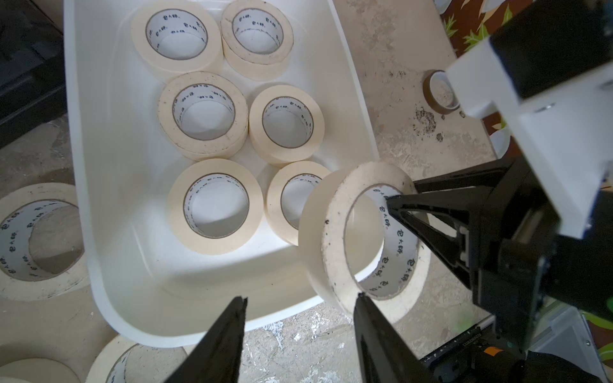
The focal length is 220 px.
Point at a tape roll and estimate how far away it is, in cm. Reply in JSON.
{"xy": [258, 57], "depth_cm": 33.3}
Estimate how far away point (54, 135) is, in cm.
27.9
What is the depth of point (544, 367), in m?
0.28
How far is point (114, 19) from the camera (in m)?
0.29
